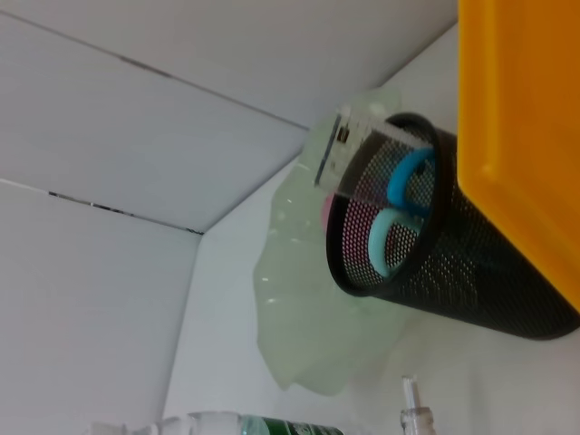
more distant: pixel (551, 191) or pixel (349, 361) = pixel (349, 361)
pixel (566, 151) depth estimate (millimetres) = 174
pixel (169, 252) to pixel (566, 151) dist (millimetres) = 772
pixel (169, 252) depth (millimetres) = 885
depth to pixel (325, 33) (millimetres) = 441
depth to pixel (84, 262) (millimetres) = 822
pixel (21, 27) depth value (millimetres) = 480
